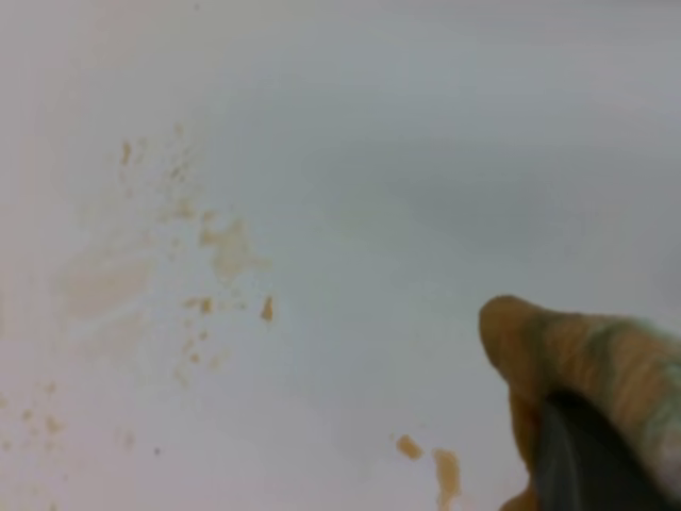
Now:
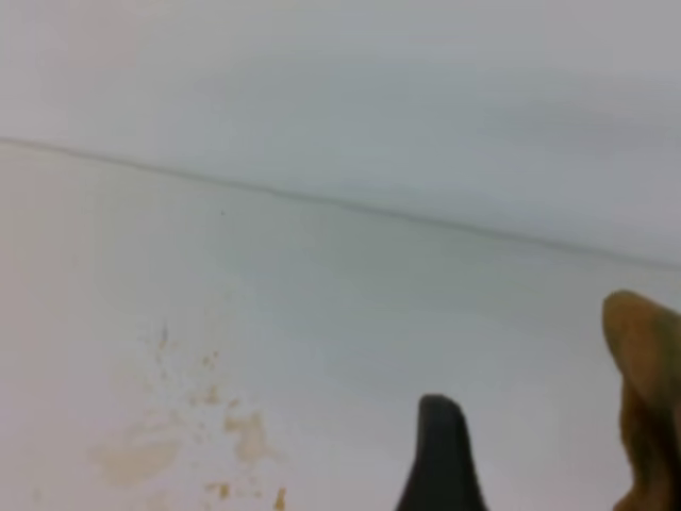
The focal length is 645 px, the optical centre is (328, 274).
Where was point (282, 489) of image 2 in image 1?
[269, 297]
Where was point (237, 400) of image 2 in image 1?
[213, 212]
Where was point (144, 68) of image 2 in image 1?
out of view
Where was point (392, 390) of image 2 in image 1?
[386, 185]
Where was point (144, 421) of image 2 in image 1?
[112, 241]
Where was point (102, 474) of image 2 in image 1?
[73, 299]
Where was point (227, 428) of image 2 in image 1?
[203, 241]
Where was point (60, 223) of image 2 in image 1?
out of view
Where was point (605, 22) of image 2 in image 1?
out of view
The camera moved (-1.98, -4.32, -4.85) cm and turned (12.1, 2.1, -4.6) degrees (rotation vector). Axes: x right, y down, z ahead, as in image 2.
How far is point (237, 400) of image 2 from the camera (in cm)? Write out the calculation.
Same point in image 1: (213, 212)
Lens distortion: small
Without the rotation = (213, 212) rotated by (-12.1, -2.1, 4.6) degrees = (188, 339)
Parallax in y = 339 − 400 = -61 px
Pixels from centre = 339 − 274 = 65 px
Depth = (focal length × move down − pixels from centre × move ahead) / parallax = (645 × (-4.32) − 65 × (-4.85)) / (-61) = (-2786.4 − (-315.25)) / (-61) = -2471.15 / (-61) = 40.5 cm
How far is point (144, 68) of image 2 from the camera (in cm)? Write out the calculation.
Same point in image 1: out of view, so can't triangulate
Estimated depth ≈ 52.8 cm
